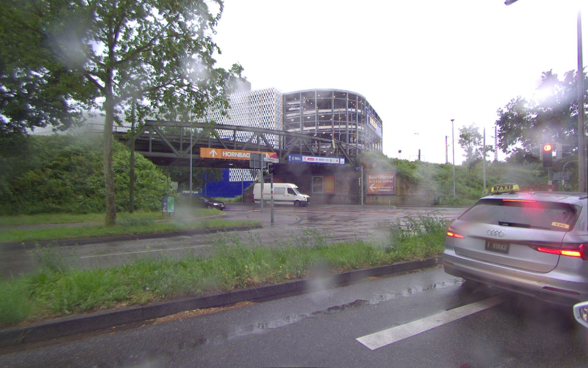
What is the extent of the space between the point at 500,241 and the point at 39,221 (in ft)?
59.8

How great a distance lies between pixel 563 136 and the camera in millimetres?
49820

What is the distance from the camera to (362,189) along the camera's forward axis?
1644 inches

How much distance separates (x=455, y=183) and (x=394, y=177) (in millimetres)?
8084

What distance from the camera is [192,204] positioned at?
24804 mm

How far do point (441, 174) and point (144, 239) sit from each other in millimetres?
42485

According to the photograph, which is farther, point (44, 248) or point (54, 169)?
point (54, 169)

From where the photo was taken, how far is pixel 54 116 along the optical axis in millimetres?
17151

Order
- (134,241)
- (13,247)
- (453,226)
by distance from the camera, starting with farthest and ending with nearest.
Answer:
(134,241) > (13,247) > (453,226)

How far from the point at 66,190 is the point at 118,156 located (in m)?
5.19

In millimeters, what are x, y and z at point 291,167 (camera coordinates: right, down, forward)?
(-720, -2839, 47486)

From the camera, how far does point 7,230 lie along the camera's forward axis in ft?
36.9

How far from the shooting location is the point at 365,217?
18009mm

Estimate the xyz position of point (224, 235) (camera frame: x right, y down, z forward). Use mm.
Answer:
(-3101, 2061, 12990)

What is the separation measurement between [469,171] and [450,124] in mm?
15336

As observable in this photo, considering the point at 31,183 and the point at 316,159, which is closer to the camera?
the point at 31,183

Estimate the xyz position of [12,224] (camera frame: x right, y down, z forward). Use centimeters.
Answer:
(-1274, 163, 1354)

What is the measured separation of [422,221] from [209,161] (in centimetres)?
3723

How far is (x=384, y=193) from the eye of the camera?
1589 inches

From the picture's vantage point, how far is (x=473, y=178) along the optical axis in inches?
1917

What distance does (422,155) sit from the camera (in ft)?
159

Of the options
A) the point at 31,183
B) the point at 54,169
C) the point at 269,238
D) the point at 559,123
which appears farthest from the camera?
the point at 559,123

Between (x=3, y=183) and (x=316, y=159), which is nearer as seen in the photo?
(x=3, y=183)
